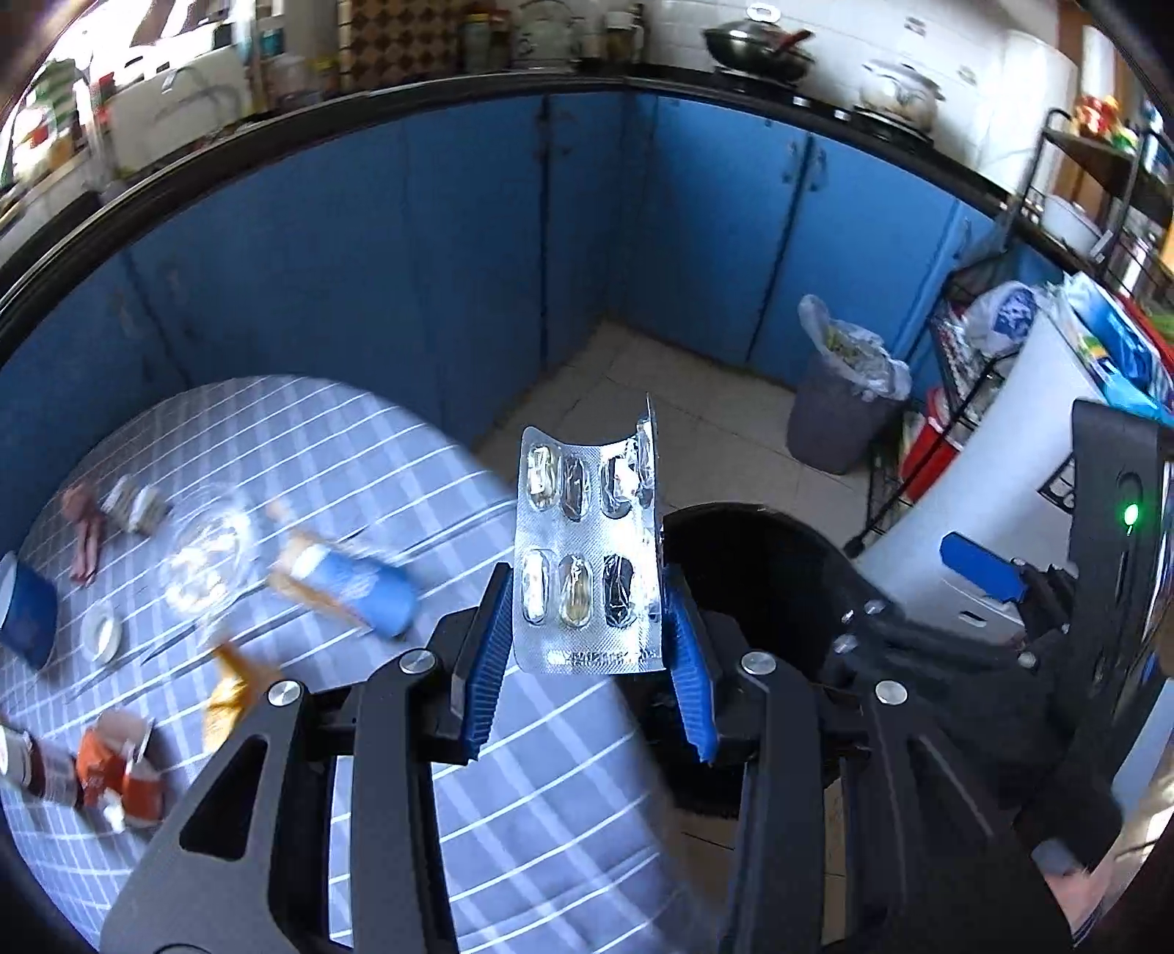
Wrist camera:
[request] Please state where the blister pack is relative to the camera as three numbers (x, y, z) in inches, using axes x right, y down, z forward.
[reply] (0.0, 0.9, 4.5)
